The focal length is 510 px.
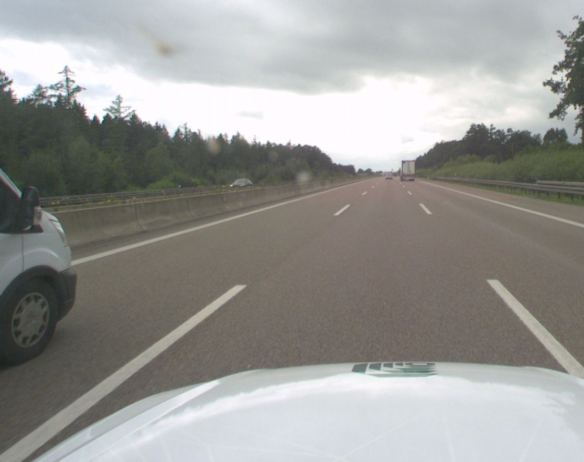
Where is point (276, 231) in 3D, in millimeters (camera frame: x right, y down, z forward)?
(-359, -11, 14094)

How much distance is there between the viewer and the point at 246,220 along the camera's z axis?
18.0 m

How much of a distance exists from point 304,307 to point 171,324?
4.71 feet

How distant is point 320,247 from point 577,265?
5.14m

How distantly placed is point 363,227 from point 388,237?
256 cm

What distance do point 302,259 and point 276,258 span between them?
0.57 m

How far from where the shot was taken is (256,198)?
26.6 m

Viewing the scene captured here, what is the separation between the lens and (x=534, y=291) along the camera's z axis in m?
6.09

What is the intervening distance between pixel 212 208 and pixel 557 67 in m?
63.2

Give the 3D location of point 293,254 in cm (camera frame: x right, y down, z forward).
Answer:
(7, 43, 1004)

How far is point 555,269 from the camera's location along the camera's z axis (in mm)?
7450

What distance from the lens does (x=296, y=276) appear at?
7.94 meters

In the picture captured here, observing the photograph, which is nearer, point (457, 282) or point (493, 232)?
point (457, 282)

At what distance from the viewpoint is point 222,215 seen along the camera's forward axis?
20365 millimetres

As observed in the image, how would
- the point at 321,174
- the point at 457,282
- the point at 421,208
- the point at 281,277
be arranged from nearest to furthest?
1. the point at 457,282
2. the point at 281,277
3. the point at 421,208
4. the point at 321,174

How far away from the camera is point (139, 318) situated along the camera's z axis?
239 inches

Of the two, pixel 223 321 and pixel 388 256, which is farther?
pixel 388 256

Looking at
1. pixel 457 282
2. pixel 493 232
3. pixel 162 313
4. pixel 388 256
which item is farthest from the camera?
pixel 493 232

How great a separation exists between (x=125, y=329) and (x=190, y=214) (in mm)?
12744

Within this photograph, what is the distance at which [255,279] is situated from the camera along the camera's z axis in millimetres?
7831

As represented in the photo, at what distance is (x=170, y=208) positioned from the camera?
1685 centimetres

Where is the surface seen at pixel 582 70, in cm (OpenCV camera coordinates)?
(2936, -1586, 4600)

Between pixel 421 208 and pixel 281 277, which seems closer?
pixel 281 277
